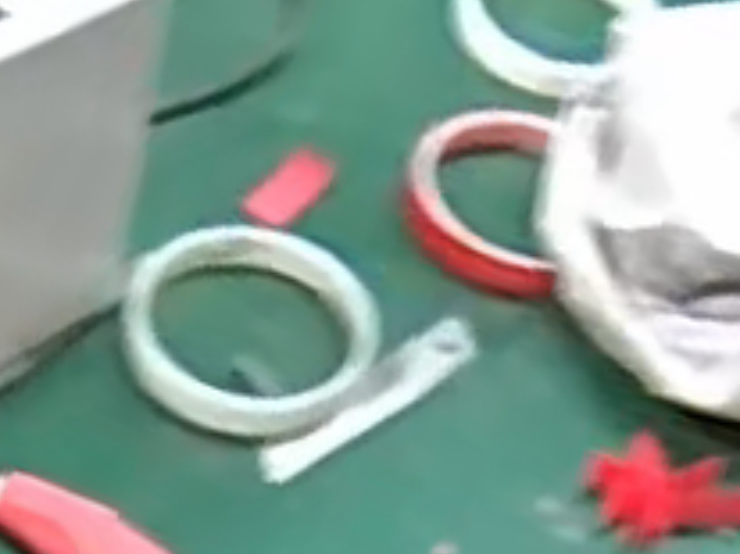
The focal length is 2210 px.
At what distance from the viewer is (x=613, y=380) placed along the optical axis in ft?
2.567

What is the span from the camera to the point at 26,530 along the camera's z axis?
68.2 centimetres

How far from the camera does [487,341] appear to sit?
2.588 ft

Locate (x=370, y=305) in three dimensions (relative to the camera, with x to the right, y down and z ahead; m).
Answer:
(0.000, 0.010, 0.767)

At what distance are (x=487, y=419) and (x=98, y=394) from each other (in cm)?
13.4

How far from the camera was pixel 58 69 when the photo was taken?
0.833 meters

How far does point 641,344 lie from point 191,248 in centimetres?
16.1

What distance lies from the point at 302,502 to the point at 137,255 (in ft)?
0.356

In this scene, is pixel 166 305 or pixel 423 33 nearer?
pixel 166 305

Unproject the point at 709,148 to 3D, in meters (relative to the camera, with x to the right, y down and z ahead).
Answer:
(0.119, -0.045, 0.780)

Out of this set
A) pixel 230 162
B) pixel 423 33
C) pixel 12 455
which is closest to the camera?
pixel 12 455

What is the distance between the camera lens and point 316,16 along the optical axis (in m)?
0.899

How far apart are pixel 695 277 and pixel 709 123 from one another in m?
0.058

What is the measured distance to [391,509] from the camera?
2.379 feet

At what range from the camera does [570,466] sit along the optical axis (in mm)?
748

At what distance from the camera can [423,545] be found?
2.347 ft

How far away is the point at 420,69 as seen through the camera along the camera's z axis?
35.19 inches

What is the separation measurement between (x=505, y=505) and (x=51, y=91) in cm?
24.1

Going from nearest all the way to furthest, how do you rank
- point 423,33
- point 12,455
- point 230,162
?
point 12,455
point 230,162
point 423,33

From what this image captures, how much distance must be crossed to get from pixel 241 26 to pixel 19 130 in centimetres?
10.8

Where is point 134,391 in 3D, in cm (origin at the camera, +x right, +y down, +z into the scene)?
(-7.9, 3.8, 73.7)

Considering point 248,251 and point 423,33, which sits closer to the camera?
point 248,251
